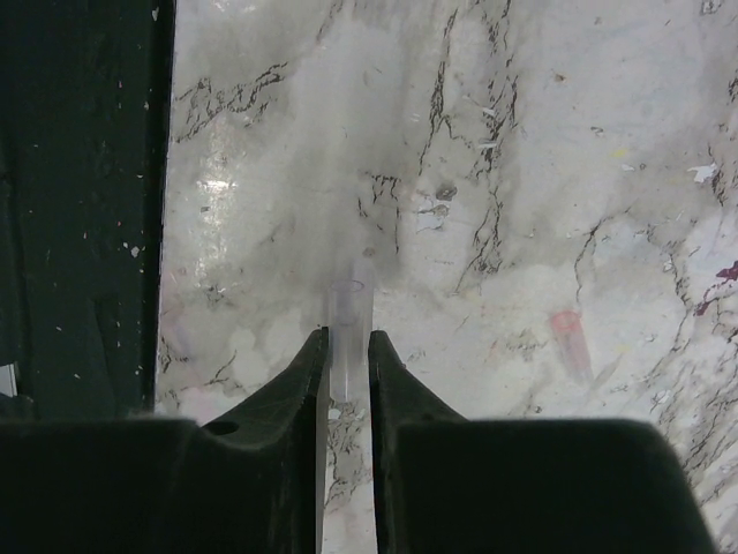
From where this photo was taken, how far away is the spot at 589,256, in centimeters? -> It's 16.6 centimeters away.
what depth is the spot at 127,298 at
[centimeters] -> Somewhere near 16.3 centimeters.
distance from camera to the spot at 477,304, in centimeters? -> Roughly 17.2 centimeters.
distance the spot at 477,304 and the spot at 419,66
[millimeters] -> Best guess: 86 millimeters.
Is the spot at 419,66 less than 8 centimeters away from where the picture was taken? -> no
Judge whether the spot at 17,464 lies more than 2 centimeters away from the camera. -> yes
